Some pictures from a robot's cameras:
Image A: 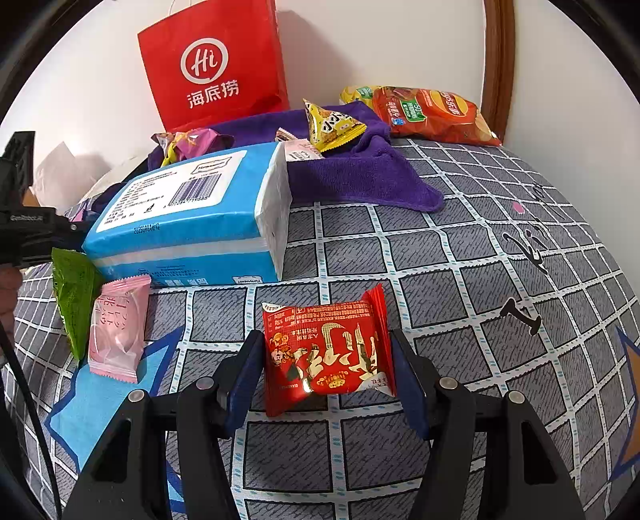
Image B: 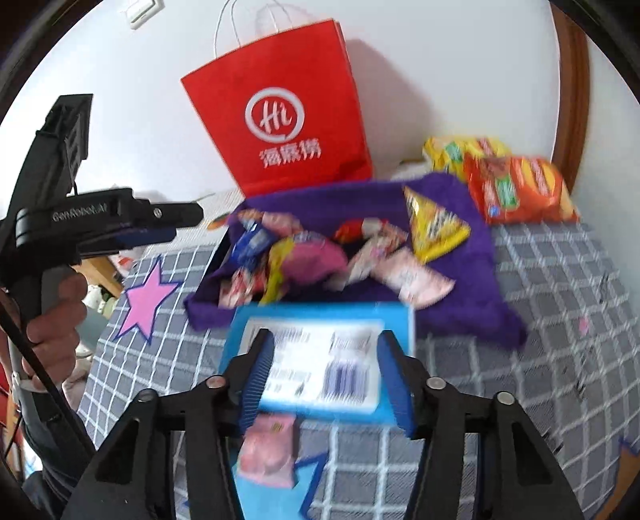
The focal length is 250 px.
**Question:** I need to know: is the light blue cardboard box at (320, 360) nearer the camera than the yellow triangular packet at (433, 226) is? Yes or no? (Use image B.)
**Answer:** Yes

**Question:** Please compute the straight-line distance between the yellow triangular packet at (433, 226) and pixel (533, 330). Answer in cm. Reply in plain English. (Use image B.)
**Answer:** Straight line: 15.8 centimetres.

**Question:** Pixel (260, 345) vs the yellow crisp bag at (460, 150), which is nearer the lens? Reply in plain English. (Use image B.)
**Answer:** The nearer one is pixel (260, 345).

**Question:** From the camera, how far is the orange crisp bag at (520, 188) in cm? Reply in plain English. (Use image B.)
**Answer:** 23.7 centimetres.

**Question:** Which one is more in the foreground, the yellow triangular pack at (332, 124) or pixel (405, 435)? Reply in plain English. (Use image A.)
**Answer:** pixel (405, 435)

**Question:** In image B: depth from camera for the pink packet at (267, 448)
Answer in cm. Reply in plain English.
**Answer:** Roughly 16.8 centimetres from the viewpoint.

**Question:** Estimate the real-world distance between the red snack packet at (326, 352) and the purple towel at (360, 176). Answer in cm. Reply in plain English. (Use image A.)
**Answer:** approx 13.8 centimetres

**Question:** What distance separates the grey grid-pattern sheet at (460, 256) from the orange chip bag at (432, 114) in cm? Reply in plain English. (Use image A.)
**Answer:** It comes to 24.6 centimetres.

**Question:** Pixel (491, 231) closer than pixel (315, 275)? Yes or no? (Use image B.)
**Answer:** No

